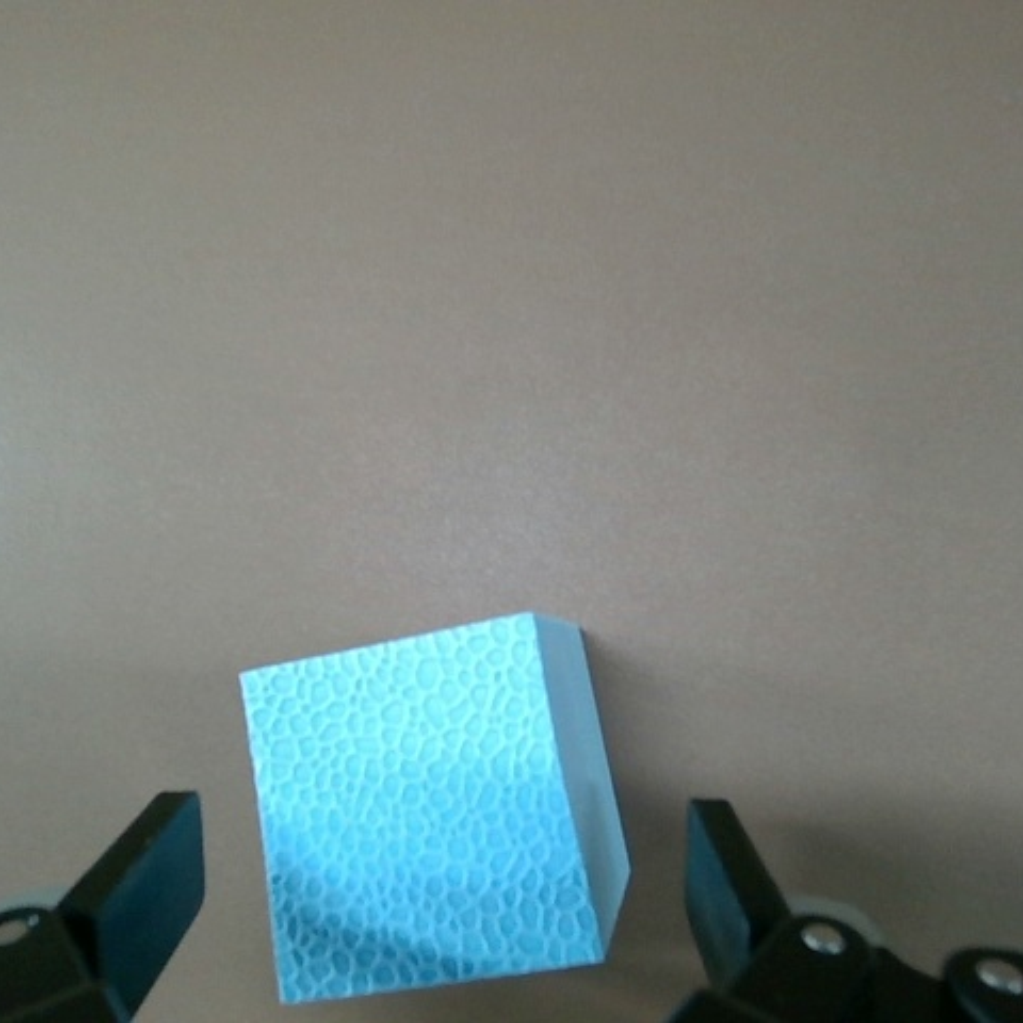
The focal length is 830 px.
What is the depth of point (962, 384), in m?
0.200
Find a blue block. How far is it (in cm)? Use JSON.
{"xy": [442, 815], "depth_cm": 14.5}
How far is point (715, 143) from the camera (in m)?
0.224
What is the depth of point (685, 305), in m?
0.218
